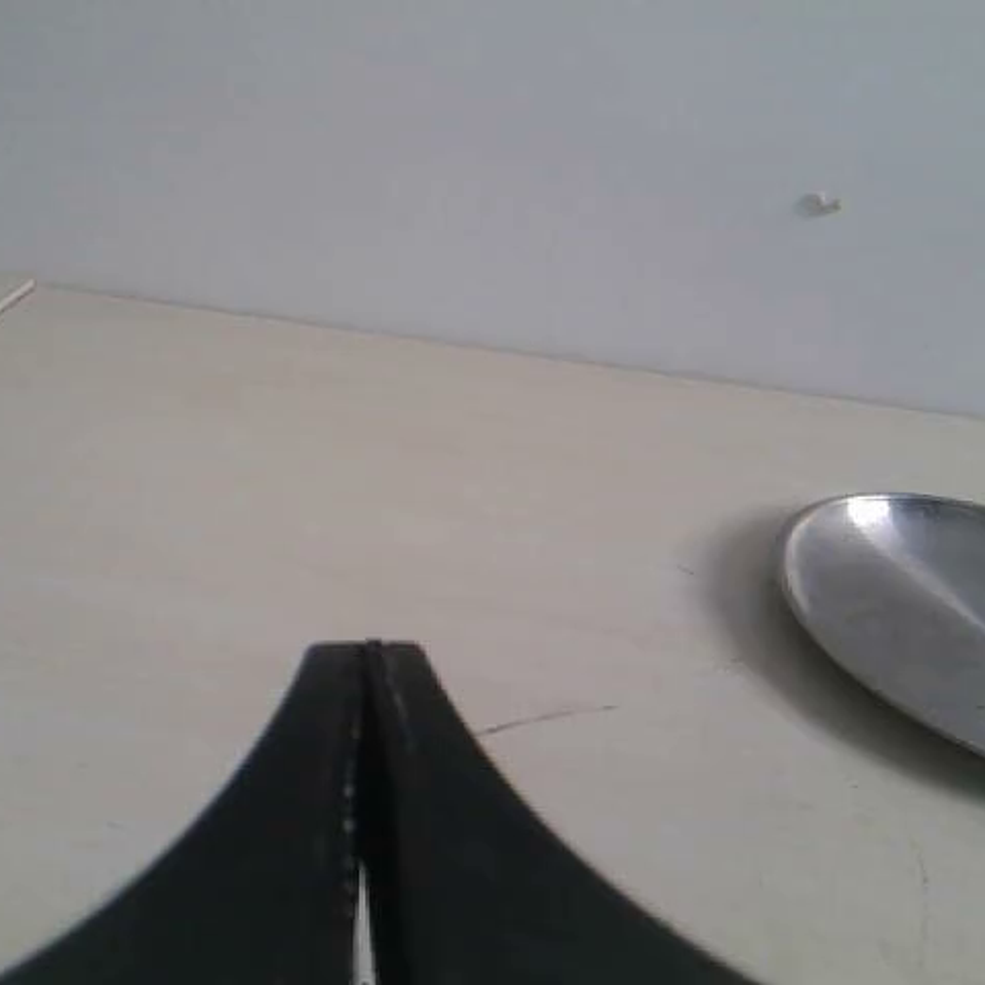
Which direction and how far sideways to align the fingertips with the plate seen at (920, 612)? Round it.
Maybe 25 cm to the right.
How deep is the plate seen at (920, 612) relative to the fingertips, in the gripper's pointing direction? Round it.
Something like 31 cm.
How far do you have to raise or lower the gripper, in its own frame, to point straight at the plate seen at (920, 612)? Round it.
It's 16 cm down.
